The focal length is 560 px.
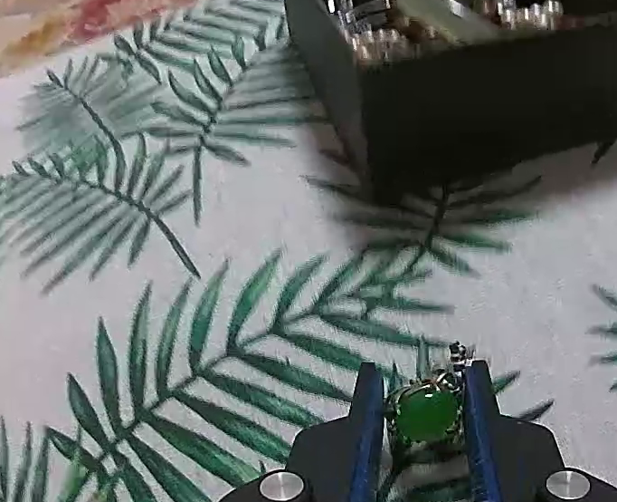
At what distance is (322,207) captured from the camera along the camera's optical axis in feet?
0.624

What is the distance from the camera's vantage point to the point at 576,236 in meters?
0.166

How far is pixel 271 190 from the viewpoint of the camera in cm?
19.9

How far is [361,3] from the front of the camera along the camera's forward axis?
0.822 ft

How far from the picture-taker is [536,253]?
6.47 inches

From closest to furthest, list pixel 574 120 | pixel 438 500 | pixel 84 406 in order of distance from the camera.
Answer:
pixel 438 500
pixel 84 406
pixel 574 120

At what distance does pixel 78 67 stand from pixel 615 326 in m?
0.289

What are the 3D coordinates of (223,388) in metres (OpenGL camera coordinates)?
(-0.025, -0.038, -0.153)

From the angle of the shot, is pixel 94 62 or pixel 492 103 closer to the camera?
pixel 492 103

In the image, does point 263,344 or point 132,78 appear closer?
point 263,344

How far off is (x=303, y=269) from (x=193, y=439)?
62mm

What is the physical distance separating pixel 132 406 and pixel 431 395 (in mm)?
87

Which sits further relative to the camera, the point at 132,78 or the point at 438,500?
the point at 132,78

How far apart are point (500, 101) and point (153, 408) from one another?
0.460ft

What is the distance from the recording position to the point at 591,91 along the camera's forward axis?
16.9 cm

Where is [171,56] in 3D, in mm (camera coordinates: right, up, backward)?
(-74, 99, -272)

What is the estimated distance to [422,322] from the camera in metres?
0.156

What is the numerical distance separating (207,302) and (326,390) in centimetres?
4.9

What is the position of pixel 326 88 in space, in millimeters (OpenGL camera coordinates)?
(5, 62, -207)

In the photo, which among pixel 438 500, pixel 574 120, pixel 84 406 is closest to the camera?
pixel 438 500

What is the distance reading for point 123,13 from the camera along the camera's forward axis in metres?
1.005

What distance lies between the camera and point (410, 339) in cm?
15.4

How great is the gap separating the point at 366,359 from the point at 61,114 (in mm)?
201
